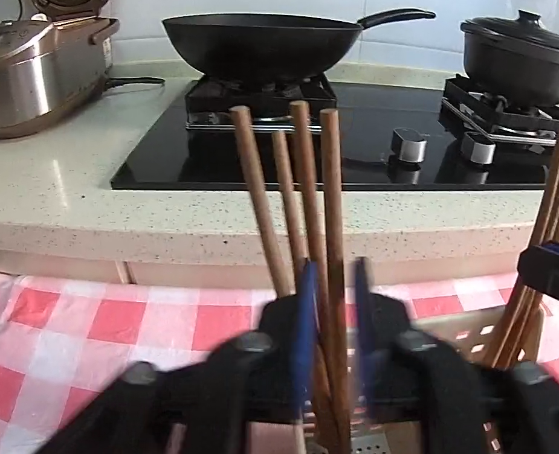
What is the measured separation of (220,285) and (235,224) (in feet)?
0.283

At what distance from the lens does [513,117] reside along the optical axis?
1.635 feet

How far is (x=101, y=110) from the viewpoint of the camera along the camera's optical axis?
1.993 feet

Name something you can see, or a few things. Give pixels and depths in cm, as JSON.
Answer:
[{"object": "lidded pot", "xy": [521, 60], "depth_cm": 44.9}, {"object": "red-and-white checked cloth", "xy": [95, 325], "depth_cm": 35.0}, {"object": "wok", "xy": [264, 47], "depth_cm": 41.8}, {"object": "speckled counter", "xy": [34, 198], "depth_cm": 36.9}, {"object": "open rice cooker", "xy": [28, 78], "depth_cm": 46.0}]

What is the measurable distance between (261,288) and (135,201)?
16.0cm

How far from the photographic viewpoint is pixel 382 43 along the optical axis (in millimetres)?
780

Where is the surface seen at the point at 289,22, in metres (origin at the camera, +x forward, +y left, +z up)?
(0.621, -0.010, 0.377)

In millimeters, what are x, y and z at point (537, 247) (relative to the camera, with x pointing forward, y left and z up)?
(133, -110, -12)

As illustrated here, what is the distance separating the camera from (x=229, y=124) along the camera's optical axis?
1.677 feet

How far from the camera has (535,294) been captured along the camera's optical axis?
171 mm

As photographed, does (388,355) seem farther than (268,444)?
No

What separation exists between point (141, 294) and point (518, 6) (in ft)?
3.422

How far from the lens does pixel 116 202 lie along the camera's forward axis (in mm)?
369

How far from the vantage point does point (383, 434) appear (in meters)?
0.256

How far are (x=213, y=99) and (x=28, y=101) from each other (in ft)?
1.051

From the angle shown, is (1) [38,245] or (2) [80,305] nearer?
(1) [38,245]

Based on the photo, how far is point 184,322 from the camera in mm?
364

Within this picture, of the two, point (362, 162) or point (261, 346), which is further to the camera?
point (362, 162)
